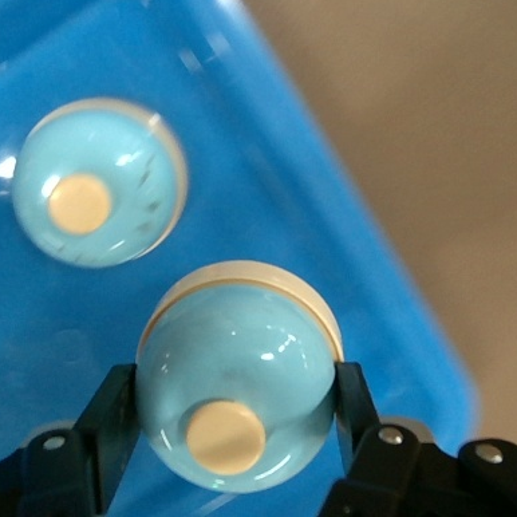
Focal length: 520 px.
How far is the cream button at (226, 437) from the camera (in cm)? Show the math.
True span ~ 1.9 cm
Edges: (198, 409), (254, 465)
Span in the image = sqrt((254 - 198)**2 + (465 - 409)**2) = 79 px
Depth = focal length * true span / span in the image = 520 * 1.9 / 79 = 12.5 cm
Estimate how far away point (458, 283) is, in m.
0.237
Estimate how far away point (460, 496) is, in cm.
10.1
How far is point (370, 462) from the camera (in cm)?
10.3
